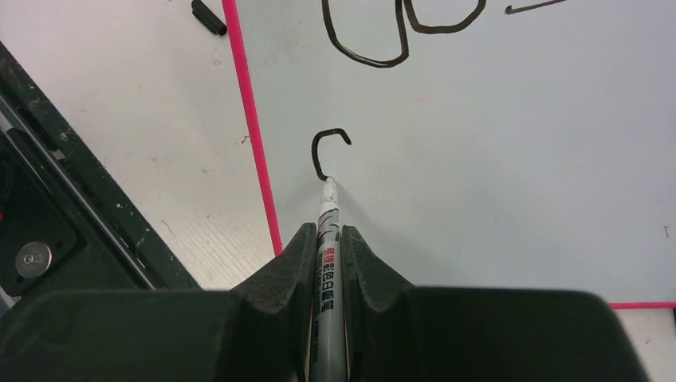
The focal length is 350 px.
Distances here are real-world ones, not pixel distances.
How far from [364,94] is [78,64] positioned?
12.44 inches

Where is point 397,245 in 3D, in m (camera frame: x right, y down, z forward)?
(0.038, 0.033, 0.210)

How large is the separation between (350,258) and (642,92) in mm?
173

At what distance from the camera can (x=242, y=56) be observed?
0.490ft

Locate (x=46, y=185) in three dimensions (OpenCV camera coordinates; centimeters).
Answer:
(-25.4, -0.4, 30.0)

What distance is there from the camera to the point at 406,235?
0.677ft

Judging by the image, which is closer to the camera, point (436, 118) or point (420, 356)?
point (420, 356)

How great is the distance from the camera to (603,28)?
0.494 ft

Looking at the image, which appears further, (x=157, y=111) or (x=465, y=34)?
(x=157, y=111)

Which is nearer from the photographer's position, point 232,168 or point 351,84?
point 351,84

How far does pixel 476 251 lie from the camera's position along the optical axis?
216 millimetres

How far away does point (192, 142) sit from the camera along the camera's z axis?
30.2cm

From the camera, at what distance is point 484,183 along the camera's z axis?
0.190 metres

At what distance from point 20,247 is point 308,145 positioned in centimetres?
28.1

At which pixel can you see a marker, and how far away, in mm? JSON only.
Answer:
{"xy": [327, 203], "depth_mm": 161}

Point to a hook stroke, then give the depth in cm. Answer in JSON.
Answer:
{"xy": [314, 155], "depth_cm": 17.6}

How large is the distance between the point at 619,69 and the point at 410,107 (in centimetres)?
9.9

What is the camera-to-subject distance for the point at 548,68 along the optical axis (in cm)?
15.9

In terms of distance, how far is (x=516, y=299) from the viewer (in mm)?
33
